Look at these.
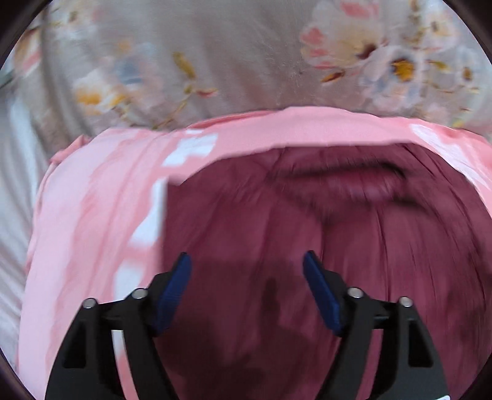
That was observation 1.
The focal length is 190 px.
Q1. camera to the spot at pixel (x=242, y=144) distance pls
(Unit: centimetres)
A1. 31.7 cm

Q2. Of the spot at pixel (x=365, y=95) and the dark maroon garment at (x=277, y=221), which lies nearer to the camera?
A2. the dark maroon garment at (x=277, y=221)

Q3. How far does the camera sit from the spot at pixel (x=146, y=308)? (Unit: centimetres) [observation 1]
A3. 6.7 cm

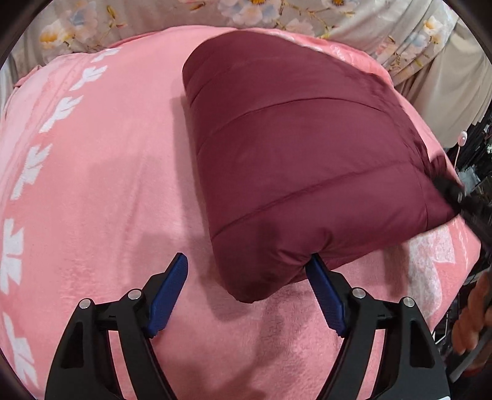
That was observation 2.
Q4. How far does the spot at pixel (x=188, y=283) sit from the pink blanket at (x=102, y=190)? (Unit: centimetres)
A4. 12.2 cm

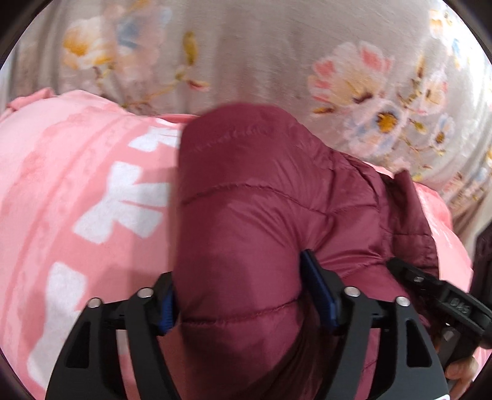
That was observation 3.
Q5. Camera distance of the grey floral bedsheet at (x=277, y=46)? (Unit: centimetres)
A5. 24.4 cm

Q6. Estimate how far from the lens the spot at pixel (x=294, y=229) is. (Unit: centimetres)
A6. 10.8 cm

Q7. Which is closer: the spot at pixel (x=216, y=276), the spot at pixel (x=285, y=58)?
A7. the spot at pixel (x=216, y=276)

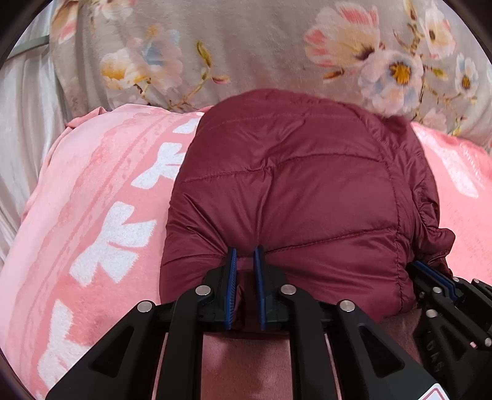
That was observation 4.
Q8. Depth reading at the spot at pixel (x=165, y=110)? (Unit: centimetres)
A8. 43.5 cm

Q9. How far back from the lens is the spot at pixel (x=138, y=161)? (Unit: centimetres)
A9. 27.8 cm

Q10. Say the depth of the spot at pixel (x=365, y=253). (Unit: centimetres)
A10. 9.2 cm

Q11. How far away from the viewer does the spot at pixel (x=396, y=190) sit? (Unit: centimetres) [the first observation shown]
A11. 20.1 cm

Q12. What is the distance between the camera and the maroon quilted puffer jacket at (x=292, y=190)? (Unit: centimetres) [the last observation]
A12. 11.7 cm

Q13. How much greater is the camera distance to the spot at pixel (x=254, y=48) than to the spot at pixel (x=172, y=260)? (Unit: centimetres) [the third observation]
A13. 10.0 cm

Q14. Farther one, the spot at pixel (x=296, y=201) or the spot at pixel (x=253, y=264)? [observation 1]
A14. the spot at pixel (x=296, y=201)

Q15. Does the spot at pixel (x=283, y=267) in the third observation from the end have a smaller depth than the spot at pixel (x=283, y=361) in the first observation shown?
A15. yes

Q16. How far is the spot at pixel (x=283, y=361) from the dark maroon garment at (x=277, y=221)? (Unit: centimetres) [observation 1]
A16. 14.1 cm

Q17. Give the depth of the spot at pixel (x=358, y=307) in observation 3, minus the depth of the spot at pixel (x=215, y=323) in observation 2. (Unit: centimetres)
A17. -5.1 cm

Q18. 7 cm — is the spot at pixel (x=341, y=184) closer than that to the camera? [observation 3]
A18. no

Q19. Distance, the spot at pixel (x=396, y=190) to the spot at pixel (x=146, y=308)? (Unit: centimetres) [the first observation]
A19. 29.0 cm

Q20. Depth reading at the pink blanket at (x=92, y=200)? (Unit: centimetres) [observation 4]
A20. 21.4 cm

